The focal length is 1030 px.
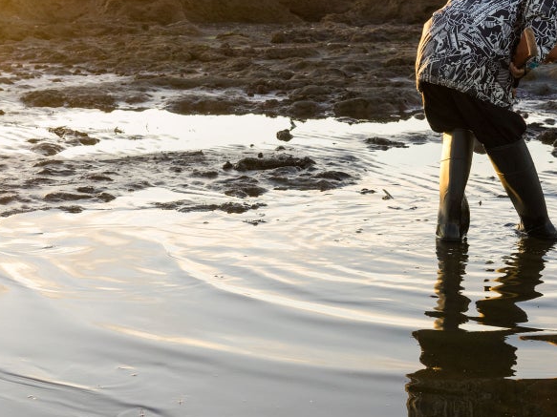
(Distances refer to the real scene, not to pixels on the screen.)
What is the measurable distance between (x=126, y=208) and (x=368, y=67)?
896cm

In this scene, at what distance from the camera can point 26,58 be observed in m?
16.3

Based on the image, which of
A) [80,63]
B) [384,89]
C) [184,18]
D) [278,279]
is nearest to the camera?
[278,279]

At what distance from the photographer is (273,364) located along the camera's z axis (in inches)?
158

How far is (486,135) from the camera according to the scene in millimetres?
5685

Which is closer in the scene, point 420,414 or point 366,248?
point 420,414

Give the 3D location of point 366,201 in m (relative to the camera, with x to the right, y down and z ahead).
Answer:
(0.60, -0.05, 6.99)

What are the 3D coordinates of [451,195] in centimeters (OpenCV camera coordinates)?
(98, -8, 582)

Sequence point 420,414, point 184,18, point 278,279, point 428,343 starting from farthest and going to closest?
point 184,18, point 278,279, point 428,343, point 420,414

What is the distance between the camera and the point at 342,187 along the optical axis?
24.5 feet

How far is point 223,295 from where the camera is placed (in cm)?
489

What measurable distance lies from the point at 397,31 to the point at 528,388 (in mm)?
16442

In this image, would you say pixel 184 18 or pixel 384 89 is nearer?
pixel 384 89

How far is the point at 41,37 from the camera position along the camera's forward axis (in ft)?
63.6

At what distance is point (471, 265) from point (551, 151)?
398 centimetres

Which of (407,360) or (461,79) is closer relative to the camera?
(407,360)

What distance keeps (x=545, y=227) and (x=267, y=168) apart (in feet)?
8.85

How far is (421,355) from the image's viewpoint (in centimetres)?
418

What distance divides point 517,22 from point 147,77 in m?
8.98

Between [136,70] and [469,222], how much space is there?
9.53 m

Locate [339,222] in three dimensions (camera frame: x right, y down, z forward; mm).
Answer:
(376, 88, 6350)

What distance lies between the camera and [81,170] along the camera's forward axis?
25.6 ft

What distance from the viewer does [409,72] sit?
576 inches
